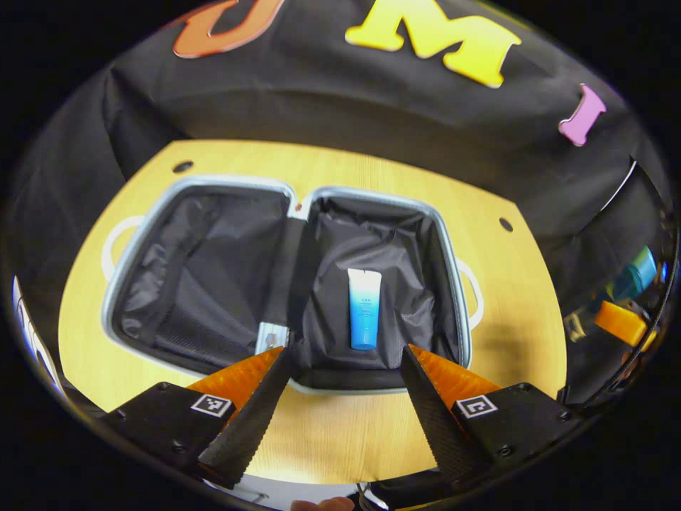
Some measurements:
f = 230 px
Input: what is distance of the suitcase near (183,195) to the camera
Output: ~0.282 meters
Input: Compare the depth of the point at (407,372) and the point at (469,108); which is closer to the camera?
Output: the point at (407,372)
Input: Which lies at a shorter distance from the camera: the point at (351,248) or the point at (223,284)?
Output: the point at (223,284)
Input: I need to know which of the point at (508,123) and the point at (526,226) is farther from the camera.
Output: the point at (526,226)
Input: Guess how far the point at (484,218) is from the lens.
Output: ~0.489 meters
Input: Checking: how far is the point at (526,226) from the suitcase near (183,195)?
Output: ~0.872 meters
